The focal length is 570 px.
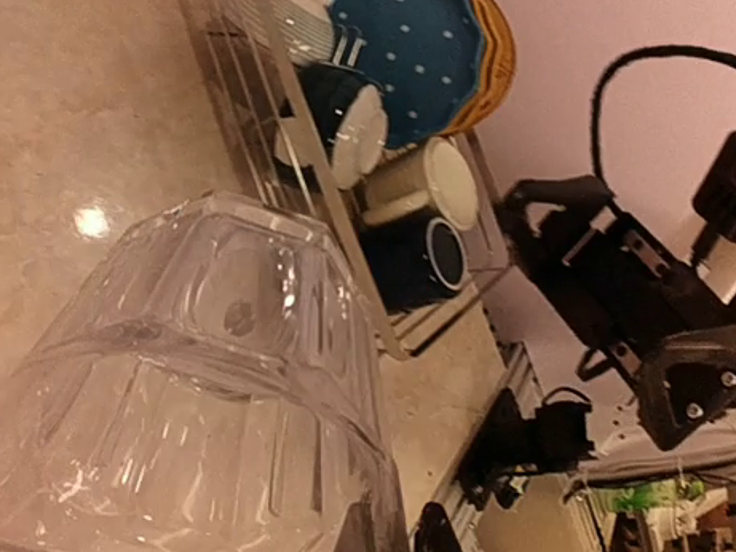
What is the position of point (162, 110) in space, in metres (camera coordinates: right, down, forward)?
(-0.169, -0.133, 0.428)

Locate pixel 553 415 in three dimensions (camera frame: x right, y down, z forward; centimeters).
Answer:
(22.8, 17.5, 66.2)

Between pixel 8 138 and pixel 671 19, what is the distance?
0.731 meters

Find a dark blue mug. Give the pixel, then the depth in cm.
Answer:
[414, 262], 49.8 cm

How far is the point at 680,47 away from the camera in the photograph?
581 mm

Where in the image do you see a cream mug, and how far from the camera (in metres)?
(425, 182), 0.531 metres

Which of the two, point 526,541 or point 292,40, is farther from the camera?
point 526,541

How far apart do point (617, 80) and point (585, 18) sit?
0.094 m

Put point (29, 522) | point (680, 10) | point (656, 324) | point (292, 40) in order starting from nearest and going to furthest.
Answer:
point (29, 522)
point (656, 324)
point (292, 40)
point (680, 10)

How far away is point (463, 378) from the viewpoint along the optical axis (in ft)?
2.348

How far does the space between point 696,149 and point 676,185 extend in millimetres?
59

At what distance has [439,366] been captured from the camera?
678 millimetres

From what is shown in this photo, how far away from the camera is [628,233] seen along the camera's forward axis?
271 mm

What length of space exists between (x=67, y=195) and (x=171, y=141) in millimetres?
110

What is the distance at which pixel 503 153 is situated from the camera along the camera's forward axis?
788 millimetres

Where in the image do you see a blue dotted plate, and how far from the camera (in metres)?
(409, 47), 0.530 metres

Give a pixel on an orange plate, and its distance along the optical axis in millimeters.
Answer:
(500, 39), 546 millimeters

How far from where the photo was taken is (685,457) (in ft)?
2.679

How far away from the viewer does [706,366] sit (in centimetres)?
20.3

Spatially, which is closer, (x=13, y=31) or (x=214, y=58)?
(x=13, y=31)

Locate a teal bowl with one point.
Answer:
(340, 118)

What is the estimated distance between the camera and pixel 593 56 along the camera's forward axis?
0.671 metres
